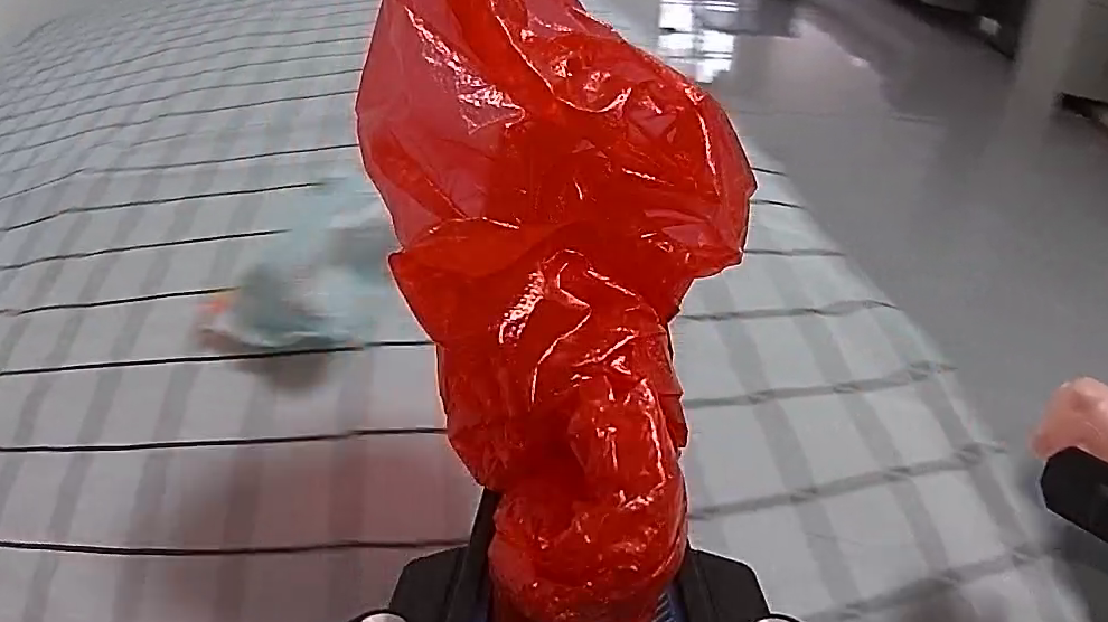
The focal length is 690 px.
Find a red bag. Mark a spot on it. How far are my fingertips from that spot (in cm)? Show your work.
Where the fingertips would meet: pixel (577, 510), depth ≈ 13.1 cm
Red bag: pixel (562, 185), depth ≈ 9.3 cm
Forward = object depth − fingertip depth = 9.3 − 13.1 = -3.8 cm
Right of the fingertips ≈ -0.2 cm
Down from the fingertips ≈ -5.5 cm
Total distance = √(forward² + right² + down²) = √((-3.8)² + (-0.2)² + (-5.5)²) = 6.7 cm
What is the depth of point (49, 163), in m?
0.392
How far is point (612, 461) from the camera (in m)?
0.083
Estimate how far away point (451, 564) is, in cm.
9.1
